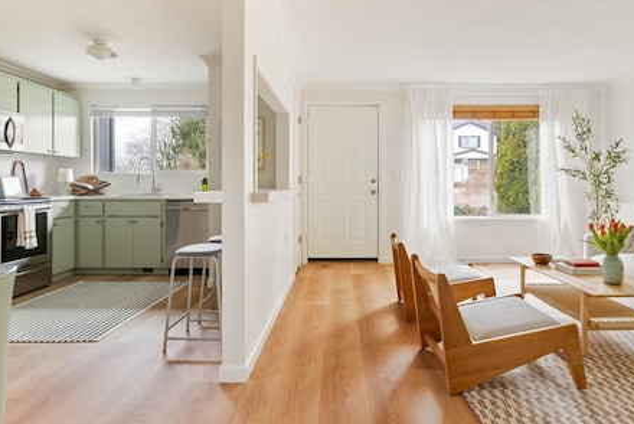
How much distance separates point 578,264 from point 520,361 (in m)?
1.31

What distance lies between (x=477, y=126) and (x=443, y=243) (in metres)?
1.69

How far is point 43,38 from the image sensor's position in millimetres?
4028

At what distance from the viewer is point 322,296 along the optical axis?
4126 millimetres

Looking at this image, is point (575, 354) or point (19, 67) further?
point (19, 67)

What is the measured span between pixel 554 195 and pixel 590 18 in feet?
9.03

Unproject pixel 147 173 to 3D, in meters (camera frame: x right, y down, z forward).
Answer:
(-2.15, -0.50, 5.83)

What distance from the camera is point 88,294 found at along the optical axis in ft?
14.2

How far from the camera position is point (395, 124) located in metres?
5.71

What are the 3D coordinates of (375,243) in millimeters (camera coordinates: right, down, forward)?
(790, 403, 5823)

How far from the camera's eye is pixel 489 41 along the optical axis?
384 cm

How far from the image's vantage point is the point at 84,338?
10.3ft

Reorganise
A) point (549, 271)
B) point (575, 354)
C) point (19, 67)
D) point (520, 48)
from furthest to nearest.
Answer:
1. point (19, 67)
2. point (520, 48)
3. point (549, 271)
4. point (575, 354)

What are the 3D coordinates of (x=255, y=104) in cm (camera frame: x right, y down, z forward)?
(-36, -65, 266)

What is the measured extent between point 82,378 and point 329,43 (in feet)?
10.5

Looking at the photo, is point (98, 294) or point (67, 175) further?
point (67, 175)

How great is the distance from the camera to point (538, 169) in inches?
224

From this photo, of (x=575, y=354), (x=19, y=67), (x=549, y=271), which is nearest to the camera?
(x=575, y=354)

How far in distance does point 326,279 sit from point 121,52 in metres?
3.09

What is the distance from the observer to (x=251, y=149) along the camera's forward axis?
2.57 metres

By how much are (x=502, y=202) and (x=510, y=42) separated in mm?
2541

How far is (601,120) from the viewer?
5444 mm

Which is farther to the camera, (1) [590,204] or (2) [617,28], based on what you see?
(1) [590,204]
